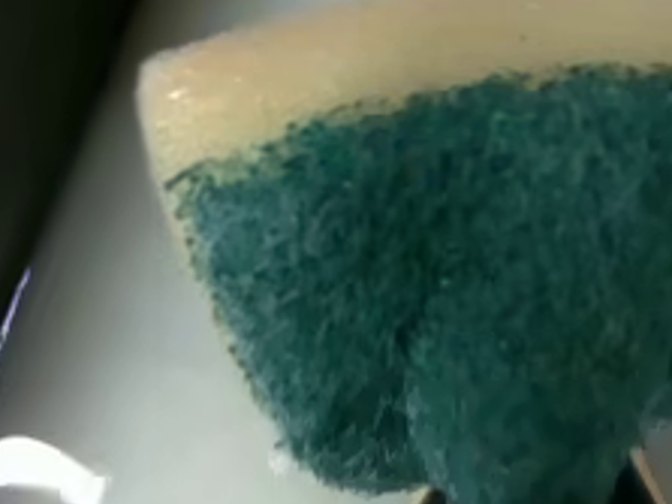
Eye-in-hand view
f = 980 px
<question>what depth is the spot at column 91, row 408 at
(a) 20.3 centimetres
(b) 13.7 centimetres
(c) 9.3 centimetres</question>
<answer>(b) 13.7 centimetres</answer>
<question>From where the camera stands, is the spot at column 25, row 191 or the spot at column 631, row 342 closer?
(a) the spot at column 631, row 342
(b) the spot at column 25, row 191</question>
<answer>(a) the spot at column 631, row 342</answer>
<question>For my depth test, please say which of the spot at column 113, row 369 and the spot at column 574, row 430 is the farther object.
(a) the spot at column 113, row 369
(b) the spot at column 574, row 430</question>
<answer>(a) the spot at column 113, row 369</answer>
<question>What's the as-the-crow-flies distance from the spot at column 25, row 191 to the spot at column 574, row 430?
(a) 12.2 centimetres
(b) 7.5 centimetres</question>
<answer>(b) 7.5 centimetres</answer>
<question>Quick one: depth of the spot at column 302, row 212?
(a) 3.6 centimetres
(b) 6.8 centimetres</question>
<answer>(b) 6.8 centimetres</answer>
